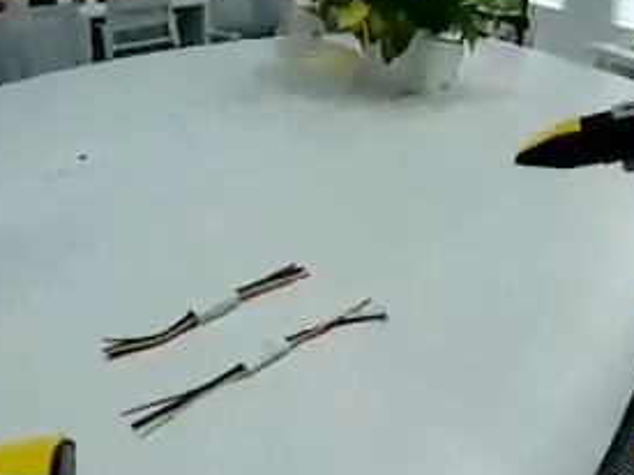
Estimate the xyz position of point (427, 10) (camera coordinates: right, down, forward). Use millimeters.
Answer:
(177, -376, 727)

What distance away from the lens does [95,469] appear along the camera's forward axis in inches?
8.42

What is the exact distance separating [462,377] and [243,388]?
0.439 feet

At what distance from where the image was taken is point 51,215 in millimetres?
428

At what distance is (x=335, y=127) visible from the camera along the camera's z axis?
0.674m

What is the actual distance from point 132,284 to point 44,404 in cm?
12.4

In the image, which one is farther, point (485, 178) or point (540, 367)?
point (485, 178)

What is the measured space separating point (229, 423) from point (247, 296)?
111 mm

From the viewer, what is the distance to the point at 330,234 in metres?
0.426

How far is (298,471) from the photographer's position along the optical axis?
8.92 inches

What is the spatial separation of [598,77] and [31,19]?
176.4 cm

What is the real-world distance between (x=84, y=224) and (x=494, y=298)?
36.4cm

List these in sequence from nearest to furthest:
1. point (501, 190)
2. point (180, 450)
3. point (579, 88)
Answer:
point (180, 450), point (501, 190), point (579, 88)

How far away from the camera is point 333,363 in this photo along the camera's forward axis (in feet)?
0.963

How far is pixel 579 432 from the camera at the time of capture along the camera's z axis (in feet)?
0.790

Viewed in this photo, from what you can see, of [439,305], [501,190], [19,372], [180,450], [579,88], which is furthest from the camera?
[579,88]

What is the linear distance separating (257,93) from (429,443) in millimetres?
693

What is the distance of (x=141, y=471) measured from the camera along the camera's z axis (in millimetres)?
218

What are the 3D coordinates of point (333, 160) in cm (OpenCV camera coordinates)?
(1.8, -9.1, 57.1)

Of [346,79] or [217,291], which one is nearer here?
[217,291]

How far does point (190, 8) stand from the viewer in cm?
296.9

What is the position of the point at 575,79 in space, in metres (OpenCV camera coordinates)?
(0.764, -0.473, 1.247)

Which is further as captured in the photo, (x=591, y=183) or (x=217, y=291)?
(x=591, y=183)
